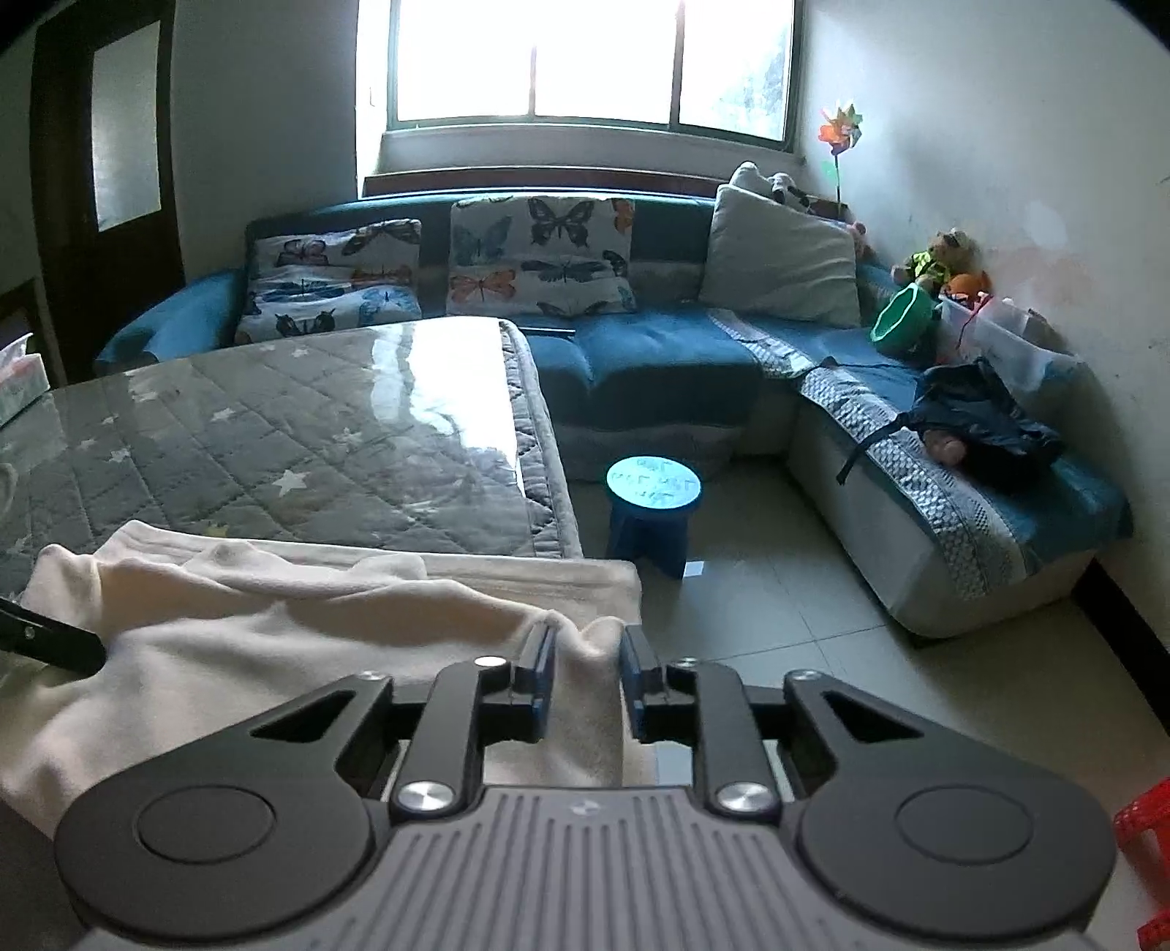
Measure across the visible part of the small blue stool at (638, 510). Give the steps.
Actual size ≈ 15.8 cm
Edge pixels: (612, 504), (687, 521)
Size in the image = √((687 - 612)² + (521 - 504)²) = 77 px
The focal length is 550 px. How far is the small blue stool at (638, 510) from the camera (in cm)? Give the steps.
Depth = focal length · actual size / size in the image = 550 · 15.8 / 77 = 112.9 cm
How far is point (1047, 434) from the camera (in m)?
0.873
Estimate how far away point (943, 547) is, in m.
0.861
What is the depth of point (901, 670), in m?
0.969
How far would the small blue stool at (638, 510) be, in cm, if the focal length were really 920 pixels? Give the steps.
Depth = focal length · actual size / size in the image = 920 · 15.8 / 77 = 188.8 cm
